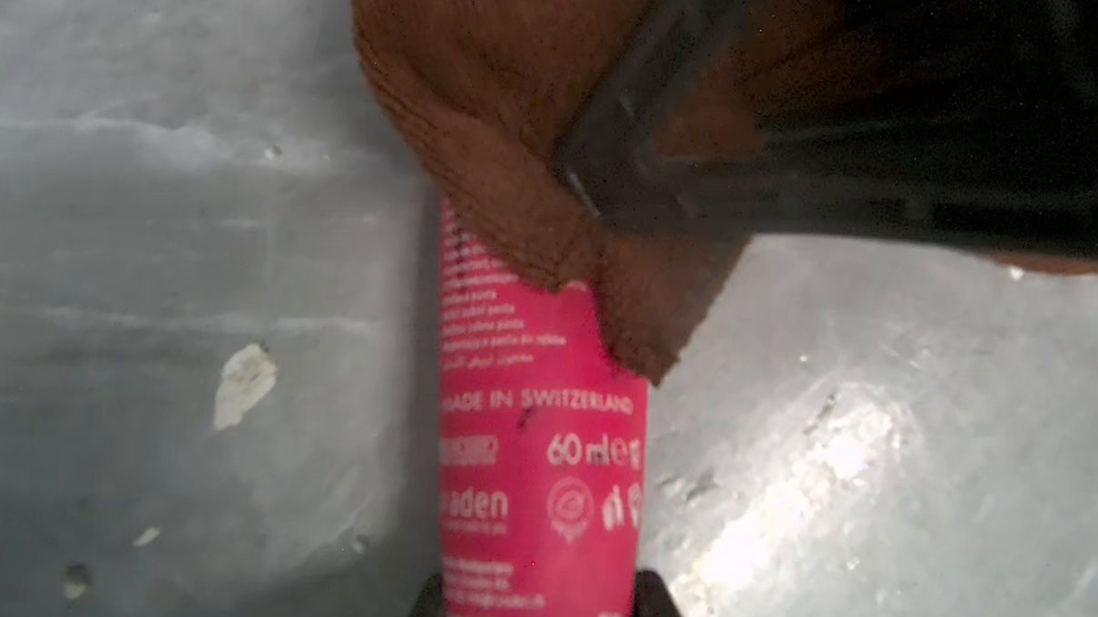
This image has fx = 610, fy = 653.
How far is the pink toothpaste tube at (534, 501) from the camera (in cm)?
9.0
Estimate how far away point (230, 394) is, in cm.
10.1
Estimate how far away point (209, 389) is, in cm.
10.1
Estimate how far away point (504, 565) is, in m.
0.084
